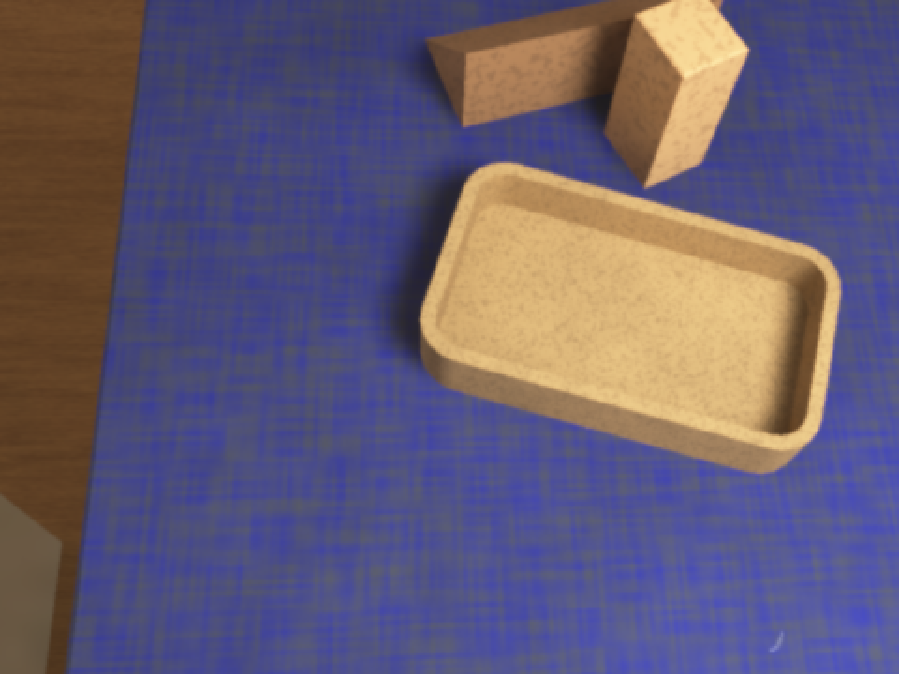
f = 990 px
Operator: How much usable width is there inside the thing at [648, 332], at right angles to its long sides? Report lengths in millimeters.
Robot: 71
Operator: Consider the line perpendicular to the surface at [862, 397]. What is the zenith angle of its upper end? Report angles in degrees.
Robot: 0
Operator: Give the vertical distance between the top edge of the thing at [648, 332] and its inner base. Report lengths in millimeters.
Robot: 18
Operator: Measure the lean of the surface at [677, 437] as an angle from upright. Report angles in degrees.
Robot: 0
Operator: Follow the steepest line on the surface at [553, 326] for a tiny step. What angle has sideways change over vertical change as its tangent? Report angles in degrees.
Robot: 90
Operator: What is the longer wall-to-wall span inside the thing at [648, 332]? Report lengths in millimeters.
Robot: 127
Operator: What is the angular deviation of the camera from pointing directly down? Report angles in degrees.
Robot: 27
